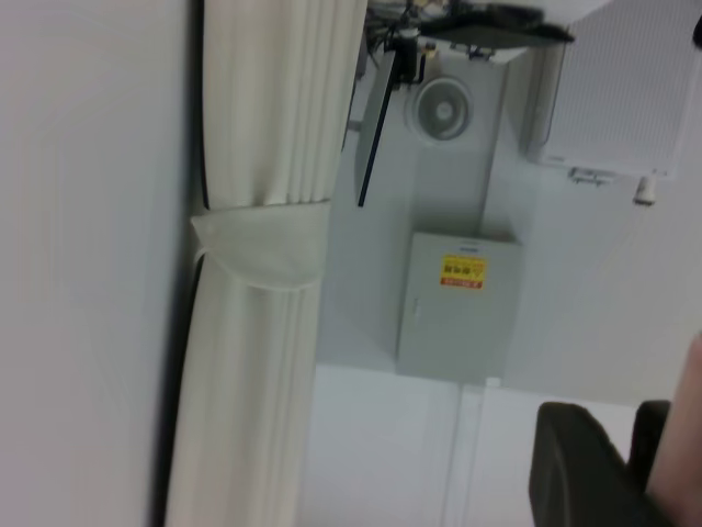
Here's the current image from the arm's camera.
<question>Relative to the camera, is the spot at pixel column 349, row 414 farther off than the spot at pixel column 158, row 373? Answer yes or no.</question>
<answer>Yes</answer>
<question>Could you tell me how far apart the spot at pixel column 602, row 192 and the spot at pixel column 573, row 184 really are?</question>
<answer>Just about 11 cm.</answer>
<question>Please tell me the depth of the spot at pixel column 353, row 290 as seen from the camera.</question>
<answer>I'd estimate 280 cm.</answer>
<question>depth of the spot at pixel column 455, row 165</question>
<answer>The spot at pixel column 455, row 165 sits about 262 cm away.</answer>
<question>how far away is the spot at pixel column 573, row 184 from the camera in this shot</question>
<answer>Looks like 259 cm.</answer>
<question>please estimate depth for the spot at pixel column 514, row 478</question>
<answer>293 cm, roughly.</answer>
